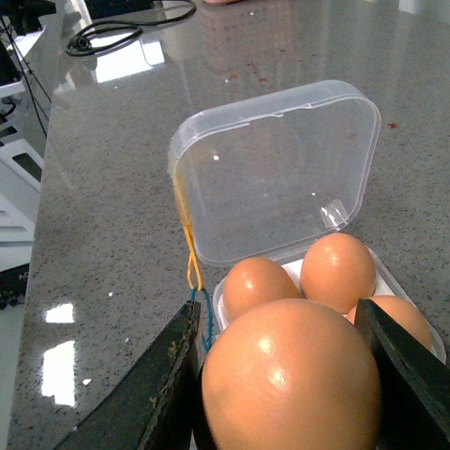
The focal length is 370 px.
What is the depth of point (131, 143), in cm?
44.5
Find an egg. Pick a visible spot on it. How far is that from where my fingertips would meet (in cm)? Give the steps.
Where the fingertips would meet: pixel (269, 313), depth ~ 10.0 cm
Egg: pixel (290, 374), depth ~ 6.9 cm
Ahead = object depth - fingertip depth = 6.9 - 10.0 = -3.1 cm
Right of the fingertips ~ 0.1 cm
Down from the fingertips ~ 0.5 cm
Total distance = sqrt(ahead**2 + right**2 + down**2) = sqrt((-3.1)**2 + 0.1**2 + 0.5**2) = 3.1 cm
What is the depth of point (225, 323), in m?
0.206
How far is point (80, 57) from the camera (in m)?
0.755
